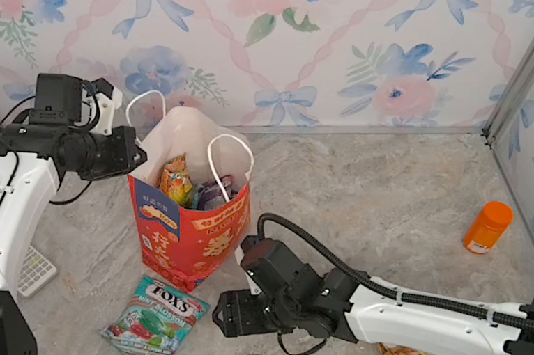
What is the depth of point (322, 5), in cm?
102.7
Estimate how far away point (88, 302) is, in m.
0.956
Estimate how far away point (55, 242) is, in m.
1.043
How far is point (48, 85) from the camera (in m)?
0.663
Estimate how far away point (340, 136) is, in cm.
123.0
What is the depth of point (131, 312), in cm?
90.9
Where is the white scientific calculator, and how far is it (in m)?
(36, 271), 0.979 m
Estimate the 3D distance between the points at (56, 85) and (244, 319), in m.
0.414
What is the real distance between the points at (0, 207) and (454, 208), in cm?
91.7
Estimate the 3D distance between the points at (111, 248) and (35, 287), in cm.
15.8
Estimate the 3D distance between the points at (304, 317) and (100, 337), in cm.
41.9
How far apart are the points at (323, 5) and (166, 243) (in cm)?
56.4
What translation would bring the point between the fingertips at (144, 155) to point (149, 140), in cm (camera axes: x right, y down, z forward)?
0.7, -2.5, 0.9
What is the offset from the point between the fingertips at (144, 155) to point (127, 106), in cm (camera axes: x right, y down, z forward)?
-1.7, -7.1, -6.1
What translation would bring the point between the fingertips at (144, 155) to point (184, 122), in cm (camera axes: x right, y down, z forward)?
6.3, -6.0, 4.9
